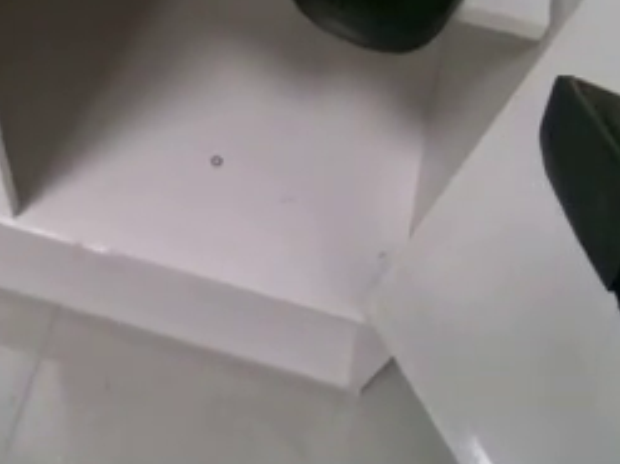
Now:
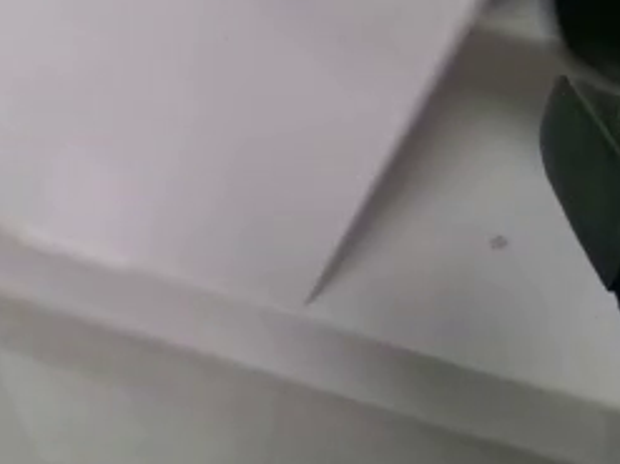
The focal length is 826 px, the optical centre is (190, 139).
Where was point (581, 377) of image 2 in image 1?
[281, 285]
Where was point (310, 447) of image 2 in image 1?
[74, 367]
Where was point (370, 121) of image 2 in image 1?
out of view
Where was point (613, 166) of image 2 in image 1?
on the gripper
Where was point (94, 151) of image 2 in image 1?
out of view
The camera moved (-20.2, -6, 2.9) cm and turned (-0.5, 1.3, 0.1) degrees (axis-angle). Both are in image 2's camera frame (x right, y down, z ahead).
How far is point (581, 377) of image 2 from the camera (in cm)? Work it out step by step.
Match in image 1: (281, 285)
Lens distortion: small
Without the rotation = (281, 285) rotated by (0.5, -1.3, -0.1) degrees = (262, 277)
Parallax in x = 262 − 581 = -319 px
Pixels from centre = 262 − 190 = 72 px
Depth = (focal length × move right − pixels from centre × move ahead) ÷ parallax = (826 × (-20.2) − 72 × 2.9) ÷ (-319) = (-16685.2 − 208.8) ÷ (-319) = -16894 ÷ (-319) = 53.0 cm
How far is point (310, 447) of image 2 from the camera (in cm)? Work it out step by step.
Match in image 1: (74, 367)
Lens distortion: small
Without the rotation = (74, 367) rotated by (0.5, -1.3, -0.1) degrees = (56, 360)
Parallax in x = 56 − 310 = -254 px
Pixels from centre = 56 − 190 = -134 px
Depth = (focal length × move right − pixels from centre × move ahead) ÷ parallax = (826 × (-20.2) − (-134) × 2.9) ÷ (-254) = (-16685.2 − (-388.6)) ÷ (-254) = -16296.6 ÷ (-254) = 64.2 cm
